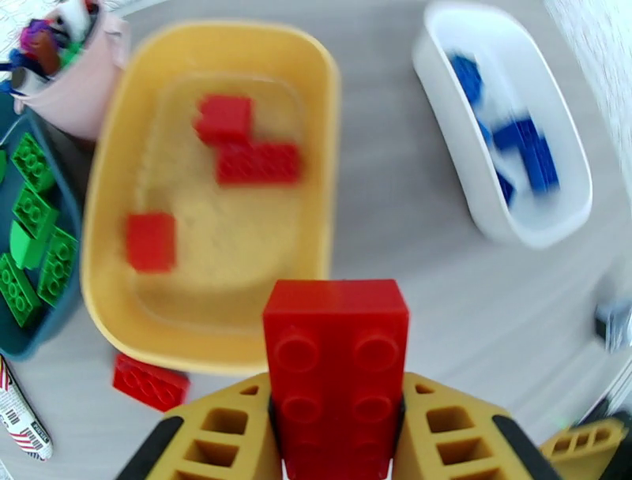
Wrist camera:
Input: What depth does the camera see the white tray near 481,205 at?
Output: roughly 266 millimeters
Input: Tell me the distance from the viewpoint to the yellow tray near 98,205.
Output: roughly 180 millimeters
Input: which one is more distant the point at 358,16 or the red brick near 335,347
Output: the point at 358,16
